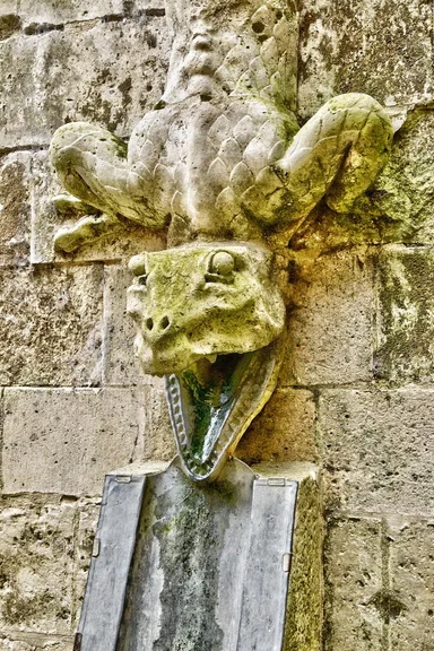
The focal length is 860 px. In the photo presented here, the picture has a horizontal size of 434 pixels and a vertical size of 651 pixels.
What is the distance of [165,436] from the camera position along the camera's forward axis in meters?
2.50

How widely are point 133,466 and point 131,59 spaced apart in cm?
126

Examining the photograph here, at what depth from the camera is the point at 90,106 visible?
107 inches

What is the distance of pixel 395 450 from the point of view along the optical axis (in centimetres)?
222

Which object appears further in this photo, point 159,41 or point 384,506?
point 159,41

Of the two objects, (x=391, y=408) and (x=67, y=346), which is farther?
(x=67, y=346)

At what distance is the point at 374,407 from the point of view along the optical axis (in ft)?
7.42

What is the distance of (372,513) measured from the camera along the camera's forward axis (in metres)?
2.23

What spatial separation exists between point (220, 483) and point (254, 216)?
2.32 feet

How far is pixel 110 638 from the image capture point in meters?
2.12

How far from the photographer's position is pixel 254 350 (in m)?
2.29

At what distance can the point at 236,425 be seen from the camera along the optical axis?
7.36 feet

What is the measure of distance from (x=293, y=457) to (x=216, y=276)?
0.57 meters

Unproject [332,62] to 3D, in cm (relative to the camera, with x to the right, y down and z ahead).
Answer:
(33, -75, 243)

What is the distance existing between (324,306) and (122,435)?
72 centimetres

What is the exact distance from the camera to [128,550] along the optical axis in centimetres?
220

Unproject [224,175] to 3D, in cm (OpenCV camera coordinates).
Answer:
(2, -39, 222)

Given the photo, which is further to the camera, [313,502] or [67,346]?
[67,346]

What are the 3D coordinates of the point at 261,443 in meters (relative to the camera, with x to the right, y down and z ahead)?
(0.12, 0.33, 2.38)

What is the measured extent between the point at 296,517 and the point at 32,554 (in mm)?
945

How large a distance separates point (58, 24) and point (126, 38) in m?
0.27
